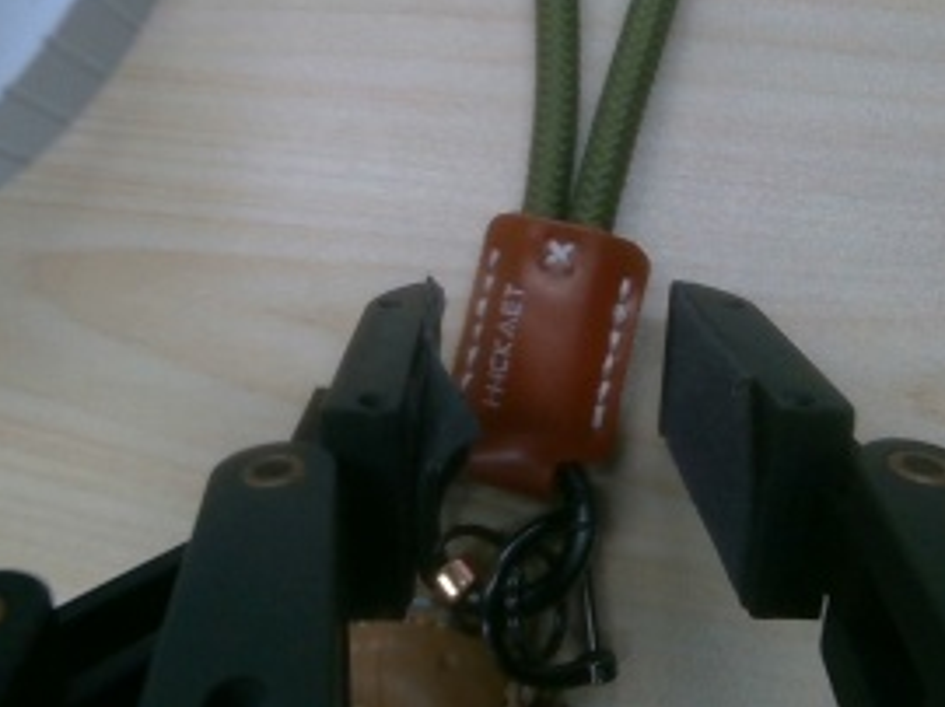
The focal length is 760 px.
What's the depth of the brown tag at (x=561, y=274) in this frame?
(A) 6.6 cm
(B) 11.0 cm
(B)
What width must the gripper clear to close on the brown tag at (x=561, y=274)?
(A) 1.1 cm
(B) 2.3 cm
(B)
